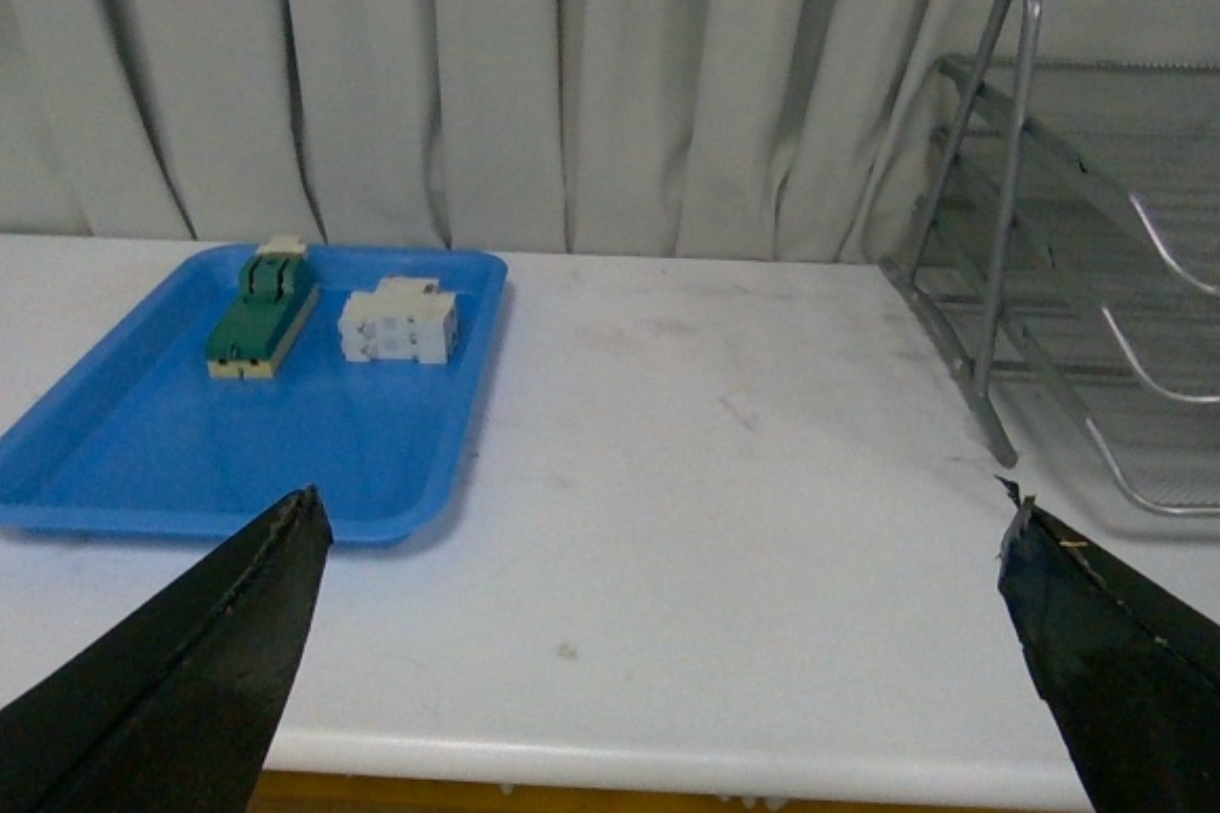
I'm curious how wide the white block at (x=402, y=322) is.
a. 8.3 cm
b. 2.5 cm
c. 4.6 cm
a

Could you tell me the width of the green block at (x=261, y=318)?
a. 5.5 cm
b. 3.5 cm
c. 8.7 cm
a

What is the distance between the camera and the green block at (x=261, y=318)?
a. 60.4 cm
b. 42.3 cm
a

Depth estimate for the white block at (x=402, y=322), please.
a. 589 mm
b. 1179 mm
a

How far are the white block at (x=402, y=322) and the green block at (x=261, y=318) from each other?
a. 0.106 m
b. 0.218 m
a

